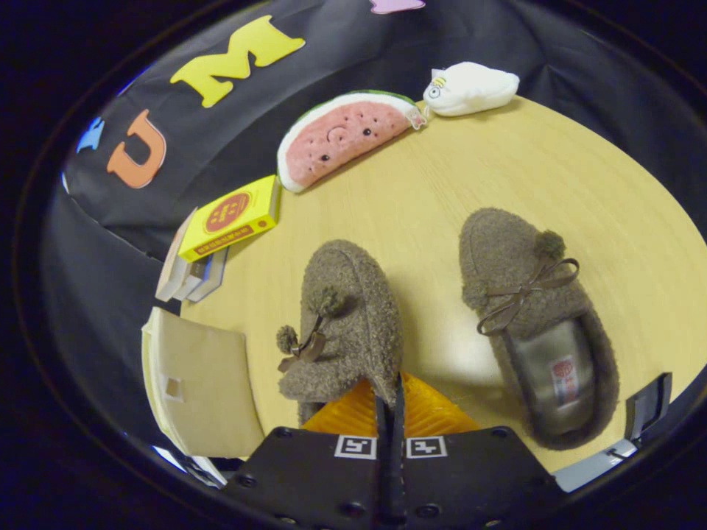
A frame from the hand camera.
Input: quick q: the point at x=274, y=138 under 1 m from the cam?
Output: Yes.
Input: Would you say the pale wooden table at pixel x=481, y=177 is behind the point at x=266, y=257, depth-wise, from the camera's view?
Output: No.
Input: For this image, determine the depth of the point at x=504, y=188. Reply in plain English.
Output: Relative to the camera, the point at x=504, y=188 sits at a depth of 0.230 m.
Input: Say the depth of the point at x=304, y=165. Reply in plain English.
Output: The point at x=304, y=165 appears at a camera distance of 0.397 m.
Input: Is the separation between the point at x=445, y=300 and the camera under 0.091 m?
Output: No.
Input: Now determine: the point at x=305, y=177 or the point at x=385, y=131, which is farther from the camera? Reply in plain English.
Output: Measured from the camera, the farther of the point at x=305, y=177 and the point at x=385, y=131 is the point at x=305, y=177.
